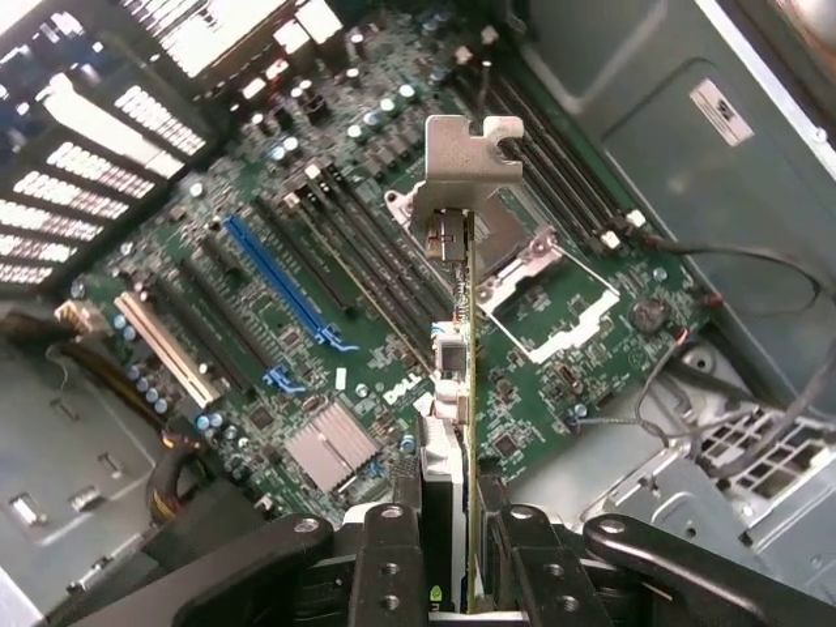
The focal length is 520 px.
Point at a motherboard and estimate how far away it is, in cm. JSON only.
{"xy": [274, 307], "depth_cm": 32.7}
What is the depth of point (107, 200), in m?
0.290
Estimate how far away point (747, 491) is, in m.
0.275
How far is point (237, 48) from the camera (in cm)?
29.1
